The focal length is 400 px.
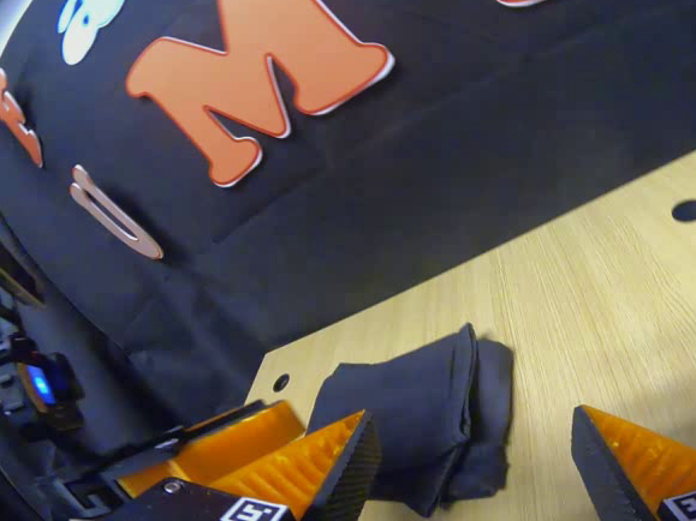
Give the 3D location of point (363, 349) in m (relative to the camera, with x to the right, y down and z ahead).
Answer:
(0.023, 0.182, 0.681)

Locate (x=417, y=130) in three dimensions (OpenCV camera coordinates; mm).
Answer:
(86, -199, 485)

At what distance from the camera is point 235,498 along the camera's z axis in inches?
3.20

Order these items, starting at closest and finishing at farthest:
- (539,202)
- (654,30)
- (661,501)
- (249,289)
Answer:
(661,501) → (654,30) → (539,202) → (249,289)

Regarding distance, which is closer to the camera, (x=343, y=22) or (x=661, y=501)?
(x=661, y=501)

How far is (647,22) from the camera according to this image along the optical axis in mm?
278

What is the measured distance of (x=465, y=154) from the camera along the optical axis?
49.7 centimetres

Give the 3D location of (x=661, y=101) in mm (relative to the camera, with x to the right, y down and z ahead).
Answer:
(408, -258, 353)

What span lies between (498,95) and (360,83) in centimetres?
18.0

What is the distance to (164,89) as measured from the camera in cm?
48.2

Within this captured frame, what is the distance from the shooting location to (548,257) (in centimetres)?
52.7

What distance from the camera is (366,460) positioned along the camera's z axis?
0.421 ft

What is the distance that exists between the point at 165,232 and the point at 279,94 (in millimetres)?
391

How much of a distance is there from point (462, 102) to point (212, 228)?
48.3 centimetres

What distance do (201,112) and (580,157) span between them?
1.851 ft

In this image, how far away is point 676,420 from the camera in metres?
0.217

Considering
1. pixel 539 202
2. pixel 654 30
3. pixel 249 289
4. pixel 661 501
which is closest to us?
pixel 661 501

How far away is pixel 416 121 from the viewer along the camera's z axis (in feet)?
1.562

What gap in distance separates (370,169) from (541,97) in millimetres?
264

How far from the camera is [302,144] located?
534 millimetres

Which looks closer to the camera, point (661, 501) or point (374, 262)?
point (661, 501)

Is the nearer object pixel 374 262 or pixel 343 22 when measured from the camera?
pixel 343 22

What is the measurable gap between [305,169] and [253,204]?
0.400ft
